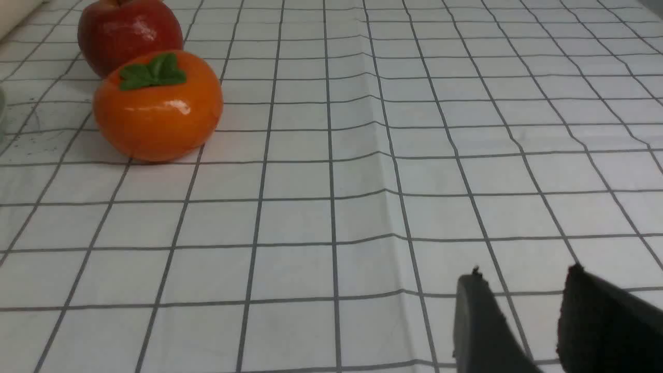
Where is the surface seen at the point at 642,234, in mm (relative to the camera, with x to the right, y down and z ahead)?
(184, 24, 289)

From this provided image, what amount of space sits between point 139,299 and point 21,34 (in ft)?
1.31

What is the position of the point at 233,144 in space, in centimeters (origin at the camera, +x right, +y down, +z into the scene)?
(-8.1, -3.8, 35.3)

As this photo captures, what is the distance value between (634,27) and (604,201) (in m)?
0.31

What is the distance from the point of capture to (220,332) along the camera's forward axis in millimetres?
238

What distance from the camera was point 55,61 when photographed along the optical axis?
0.45 metres

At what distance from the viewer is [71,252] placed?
10.84 inches

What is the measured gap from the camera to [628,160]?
34.1 cm

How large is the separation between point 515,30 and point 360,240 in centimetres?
34.3

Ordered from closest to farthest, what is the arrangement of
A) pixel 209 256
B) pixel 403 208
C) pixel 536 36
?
pixel 209 256
pixel 403 208
pixel 536 36

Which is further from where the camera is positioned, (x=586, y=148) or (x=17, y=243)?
(x=586, y=148)

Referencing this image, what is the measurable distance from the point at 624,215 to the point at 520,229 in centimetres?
7.1

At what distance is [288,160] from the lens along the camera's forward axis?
340 mm

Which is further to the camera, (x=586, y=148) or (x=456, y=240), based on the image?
(x=586, y=148)

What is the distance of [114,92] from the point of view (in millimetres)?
301

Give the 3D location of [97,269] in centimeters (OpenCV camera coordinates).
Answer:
(-13.8, 4.2, 26.6)

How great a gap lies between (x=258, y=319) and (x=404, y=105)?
22.6 cm

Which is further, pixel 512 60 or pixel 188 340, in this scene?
pixel 512 60

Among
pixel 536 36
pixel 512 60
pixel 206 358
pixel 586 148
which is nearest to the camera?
pixel 206 358

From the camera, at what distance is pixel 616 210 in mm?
304

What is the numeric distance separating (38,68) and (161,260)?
0.947 ft

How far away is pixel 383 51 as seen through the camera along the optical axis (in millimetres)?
465

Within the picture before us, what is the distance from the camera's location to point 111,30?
14.23 inches
